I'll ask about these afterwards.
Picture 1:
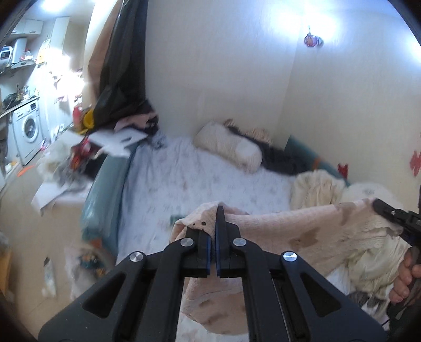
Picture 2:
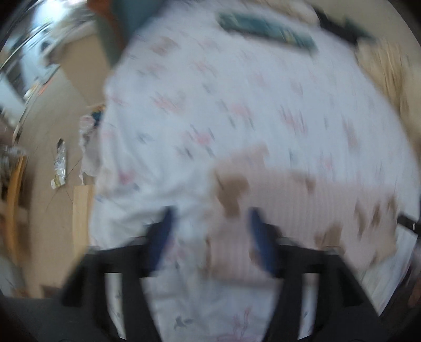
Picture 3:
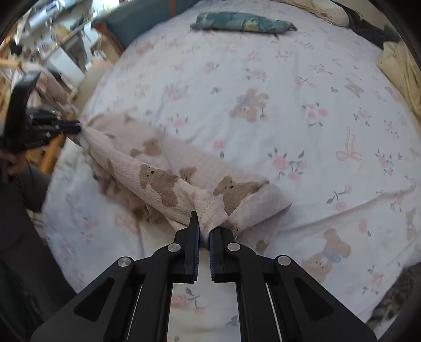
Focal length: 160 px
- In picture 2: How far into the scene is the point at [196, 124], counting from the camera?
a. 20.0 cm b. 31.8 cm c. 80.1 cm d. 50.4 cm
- a.
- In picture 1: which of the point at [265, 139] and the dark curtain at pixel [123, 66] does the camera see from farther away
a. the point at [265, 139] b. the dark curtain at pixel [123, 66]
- a.
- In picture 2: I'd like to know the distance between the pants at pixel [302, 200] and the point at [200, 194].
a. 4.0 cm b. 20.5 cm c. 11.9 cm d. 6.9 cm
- c.
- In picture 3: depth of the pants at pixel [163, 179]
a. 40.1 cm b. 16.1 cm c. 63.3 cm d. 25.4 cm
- b.
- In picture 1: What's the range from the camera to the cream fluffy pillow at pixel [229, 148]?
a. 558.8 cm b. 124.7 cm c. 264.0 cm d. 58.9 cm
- b.
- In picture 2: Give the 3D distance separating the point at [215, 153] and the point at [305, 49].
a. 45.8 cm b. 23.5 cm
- a.
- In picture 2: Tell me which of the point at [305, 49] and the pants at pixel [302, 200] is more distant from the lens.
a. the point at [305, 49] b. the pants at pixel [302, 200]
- a.
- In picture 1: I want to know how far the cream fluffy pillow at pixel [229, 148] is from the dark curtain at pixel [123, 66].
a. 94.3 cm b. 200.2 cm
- a.
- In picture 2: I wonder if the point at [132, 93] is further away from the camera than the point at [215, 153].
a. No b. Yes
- b.
